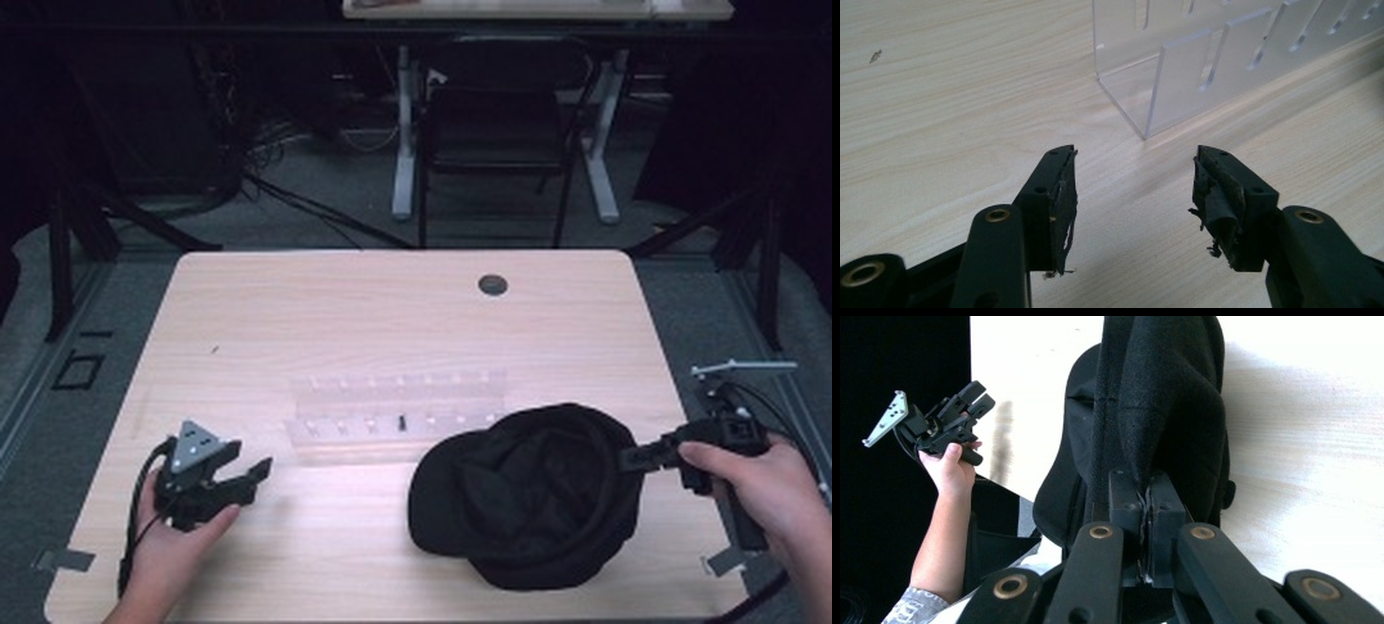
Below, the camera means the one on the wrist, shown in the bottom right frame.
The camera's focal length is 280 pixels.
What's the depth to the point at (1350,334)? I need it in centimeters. Maybe 16.9 cm.
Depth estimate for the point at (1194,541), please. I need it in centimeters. Looks like 6.9 cm.
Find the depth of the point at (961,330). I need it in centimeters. Approximately 110.3 cm.
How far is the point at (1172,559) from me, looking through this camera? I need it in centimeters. Roughly 8.0 cm.
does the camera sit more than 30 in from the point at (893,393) Yes
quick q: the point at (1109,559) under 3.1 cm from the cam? No
